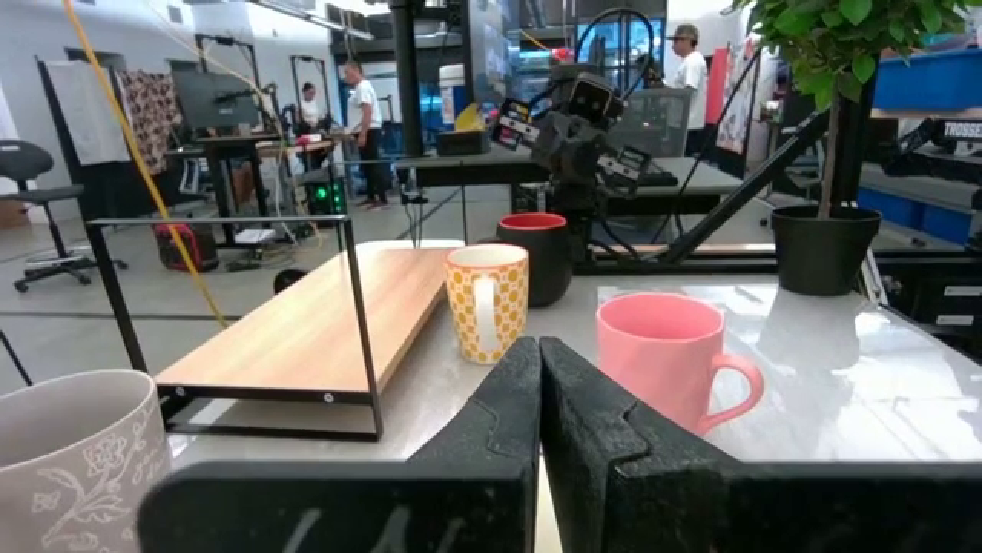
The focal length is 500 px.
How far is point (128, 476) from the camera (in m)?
0.29
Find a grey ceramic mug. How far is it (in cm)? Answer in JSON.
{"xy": [77, 489], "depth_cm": 26.2}
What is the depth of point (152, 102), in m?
3.57
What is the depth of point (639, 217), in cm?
92.9
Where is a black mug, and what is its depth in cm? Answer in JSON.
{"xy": [537, 231], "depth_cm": 60.2}
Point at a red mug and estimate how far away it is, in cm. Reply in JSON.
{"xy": [646, 366], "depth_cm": 33.3}
